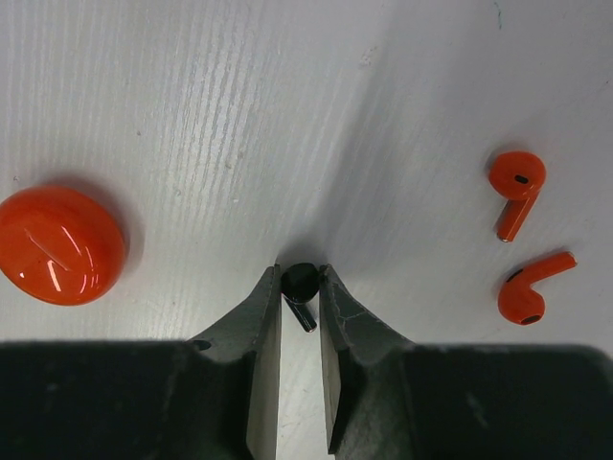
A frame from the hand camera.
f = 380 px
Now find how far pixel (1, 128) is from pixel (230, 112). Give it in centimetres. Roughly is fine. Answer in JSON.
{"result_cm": 9}
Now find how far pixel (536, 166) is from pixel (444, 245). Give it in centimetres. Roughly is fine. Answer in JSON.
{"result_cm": 4}
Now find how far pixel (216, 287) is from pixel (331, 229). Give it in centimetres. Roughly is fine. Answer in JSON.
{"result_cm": 6}
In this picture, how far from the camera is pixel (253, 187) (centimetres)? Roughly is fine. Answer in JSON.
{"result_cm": 14}
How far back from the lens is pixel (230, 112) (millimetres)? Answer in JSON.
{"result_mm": 128}
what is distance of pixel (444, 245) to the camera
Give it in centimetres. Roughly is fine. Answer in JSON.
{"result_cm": 14}
